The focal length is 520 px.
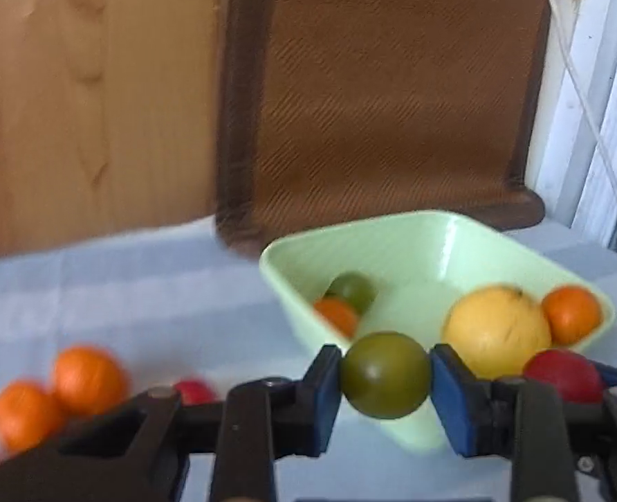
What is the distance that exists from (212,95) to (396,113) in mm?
179

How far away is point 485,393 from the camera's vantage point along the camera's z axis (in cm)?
10.9

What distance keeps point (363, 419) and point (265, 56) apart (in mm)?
289

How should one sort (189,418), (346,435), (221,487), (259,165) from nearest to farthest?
(221,487), (189,418), (346,435), (259,165)

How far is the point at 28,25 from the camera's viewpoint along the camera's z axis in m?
0.321

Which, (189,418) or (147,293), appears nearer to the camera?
(189,418)

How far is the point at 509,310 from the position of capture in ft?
0.848

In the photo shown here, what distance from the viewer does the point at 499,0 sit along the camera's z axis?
459 millimetres

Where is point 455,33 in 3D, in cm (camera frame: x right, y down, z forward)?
(13.9, -21.5, 46.1)

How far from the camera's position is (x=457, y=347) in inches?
10.57

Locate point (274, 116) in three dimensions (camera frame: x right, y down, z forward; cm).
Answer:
(-3.0, -11.3, 43.0)

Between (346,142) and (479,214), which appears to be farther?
(479,214)

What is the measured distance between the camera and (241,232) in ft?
1.498

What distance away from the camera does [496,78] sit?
513 millimetres

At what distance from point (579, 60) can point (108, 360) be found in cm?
60.8

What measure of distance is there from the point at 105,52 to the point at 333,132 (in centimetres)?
21.5

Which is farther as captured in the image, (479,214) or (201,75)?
(479,214)

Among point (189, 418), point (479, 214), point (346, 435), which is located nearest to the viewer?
point (189, 418)

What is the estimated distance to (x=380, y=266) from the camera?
368mm

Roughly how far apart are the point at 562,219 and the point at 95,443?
2.228ft

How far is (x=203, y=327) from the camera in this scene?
32.9 cm

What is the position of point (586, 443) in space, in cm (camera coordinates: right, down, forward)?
(5.2, 3.8, 8.3)

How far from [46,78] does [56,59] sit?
0.017 meters
